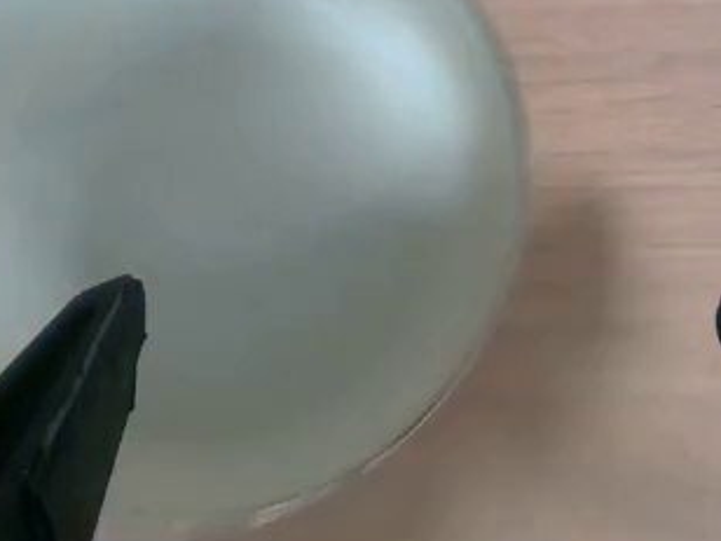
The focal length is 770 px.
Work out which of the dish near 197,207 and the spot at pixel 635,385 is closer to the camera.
The spot at pixel 635,385 is nearer.
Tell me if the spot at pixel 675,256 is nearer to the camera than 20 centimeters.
Yes
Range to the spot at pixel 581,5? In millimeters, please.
196 millimeters from the camera.
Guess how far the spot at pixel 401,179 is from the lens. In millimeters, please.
Roughly 187 millimeters from the viewpoint.
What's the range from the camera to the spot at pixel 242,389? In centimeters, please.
18 centimeters from the camera.
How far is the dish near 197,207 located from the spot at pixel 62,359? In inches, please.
The distance is about 4 inches.
